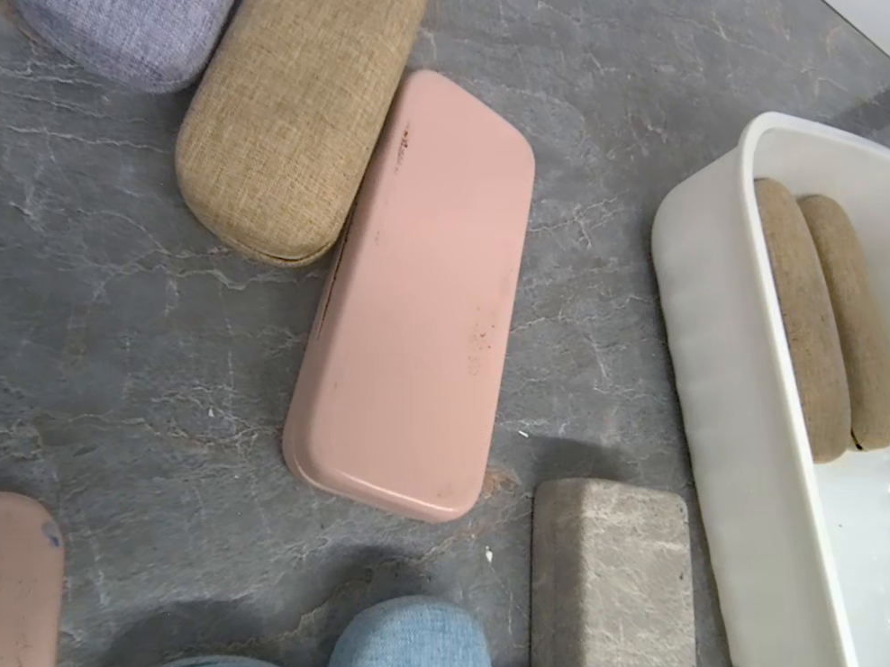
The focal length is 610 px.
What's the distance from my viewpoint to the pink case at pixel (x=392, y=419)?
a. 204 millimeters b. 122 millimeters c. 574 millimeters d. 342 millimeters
a.
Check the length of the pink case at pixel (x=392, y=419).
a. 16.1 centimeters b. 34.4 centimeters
a.
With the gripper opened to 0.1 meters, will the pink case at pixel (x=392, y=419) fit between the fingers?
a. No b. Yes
b.
